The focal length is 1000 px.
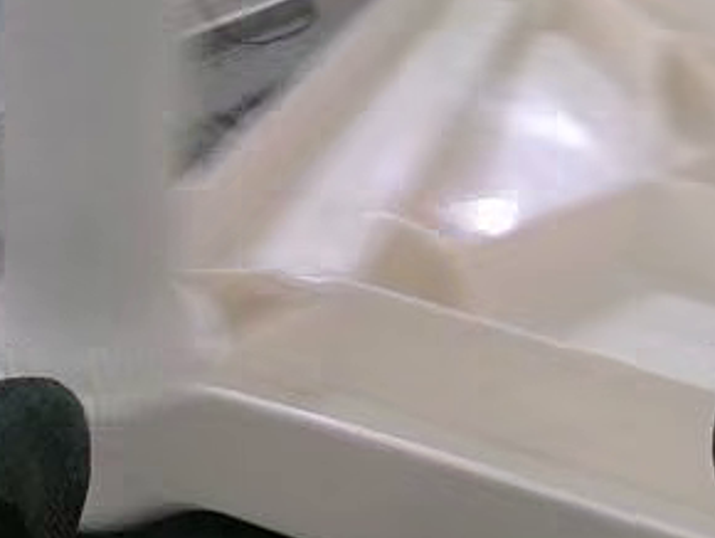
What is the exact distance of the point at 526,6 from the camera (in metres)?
0.499

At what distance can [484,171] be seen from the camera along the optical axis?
339 millimetres

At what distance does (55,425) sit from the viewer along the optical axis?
0.297 feet

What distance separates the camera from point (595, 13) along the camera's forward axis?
0.491 m

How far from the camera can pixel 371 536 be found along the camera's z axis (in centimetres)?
21.7

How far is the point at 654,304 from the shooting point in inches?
12.32

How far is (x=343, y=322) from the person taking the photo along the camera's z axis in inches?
9.48
